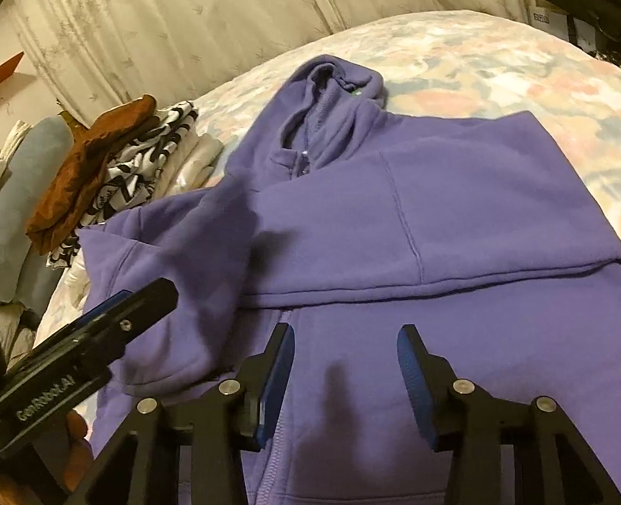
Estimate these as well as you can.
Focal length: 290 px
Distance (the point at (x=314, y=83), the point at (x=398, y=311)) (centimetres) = 43.6
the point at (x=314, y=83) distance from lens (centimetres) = 45.0
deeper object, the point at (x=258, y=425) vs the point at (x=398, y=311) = point at (x=398, y=311)
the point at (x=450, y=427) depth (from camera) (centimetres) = 6.4
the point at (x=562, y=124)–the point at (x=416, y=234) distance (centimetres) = 26.4
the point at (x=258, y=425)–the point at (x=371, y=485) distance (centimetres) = 9.9
